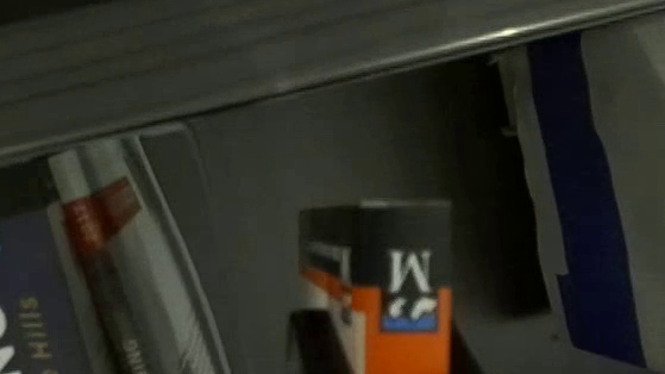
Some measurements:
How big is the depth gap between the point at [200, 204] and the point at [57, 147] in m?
about 0.347 meters

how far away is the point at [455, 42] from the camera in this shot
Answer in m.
about 0.201 meters

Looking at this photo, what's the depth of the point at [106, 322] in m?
about 0.215 meters

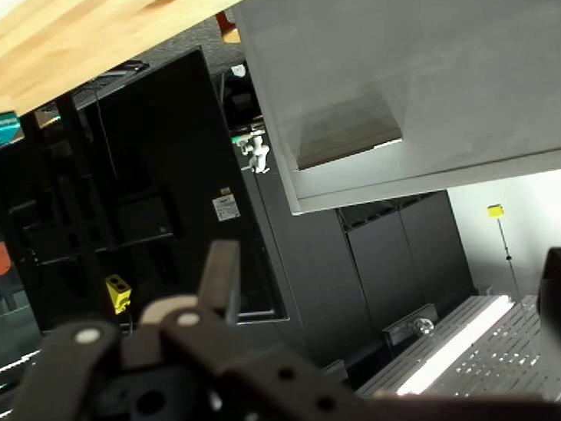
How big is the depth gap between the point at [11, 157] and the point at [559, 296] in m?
about 2.114 meters

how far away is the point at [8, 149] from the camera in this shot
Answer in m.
about 2.268 meters

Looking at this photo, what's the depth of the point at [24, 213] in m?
about 2.305 meters

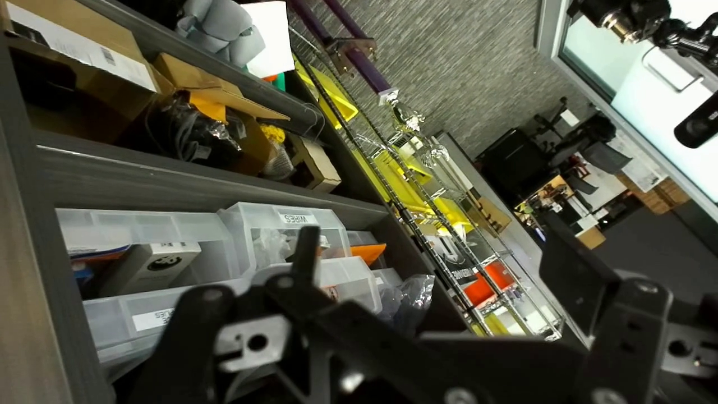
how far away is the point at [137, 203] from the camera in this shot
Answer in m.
about 0.550 meters

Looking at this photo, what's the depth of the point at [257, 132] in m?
about 0.959 meters

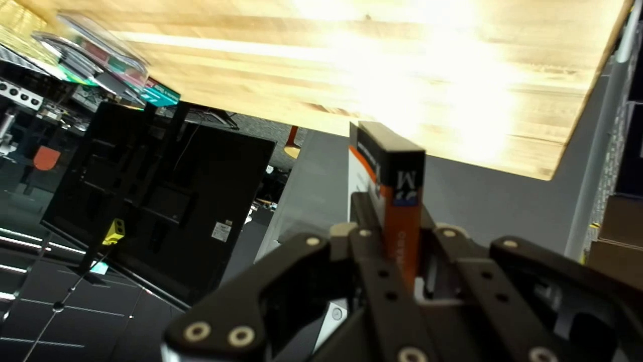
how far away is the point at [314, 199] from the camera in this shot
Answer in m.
about 1.590 meters

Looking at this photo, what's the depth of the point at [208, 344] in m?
about 0.080 meters

